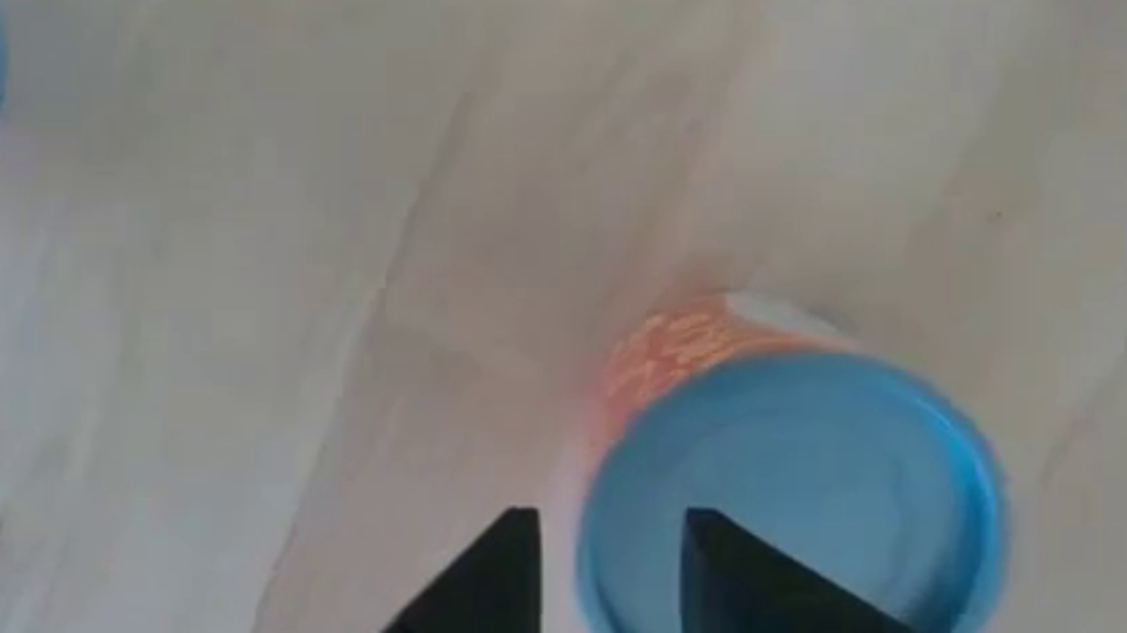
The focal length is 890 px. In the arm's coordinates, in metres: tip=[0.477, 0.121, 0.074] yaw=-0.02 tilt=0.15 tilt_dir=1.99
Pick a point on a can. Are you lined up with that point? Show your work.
Can: pixel (767, 425)
Going straight down, the gripper lands at: (594, 487)
Gap right in the picture ≈ 0.026 m
Gap up in the picture ≈ 0.011 m
Picture right, in the arm's axes = (cos(yaw), sin(yaw)) = (cos(-0.02), sin(-0.02)) = (1.000, -0.020)
Picture up, in the arm's axes = (-sin(yaw), cos(yaw)) = (0.020, 1.000)
Move = gap right * picture right + gap up * picture up = 0.026 * (1.000, -0.020) + 0.011 * (0.020, 1.000) = (0.026, 0.010) m
Goal = tip + move = (0.477, 0.121) + (0.026, 0.010) = (0.503, 0.131) m
Distance to move = sqrt(0.026^2 + 0.010^2) = 0.028 m
Lined up (within 0.02 m)? 0.028 >= 0.02, so no
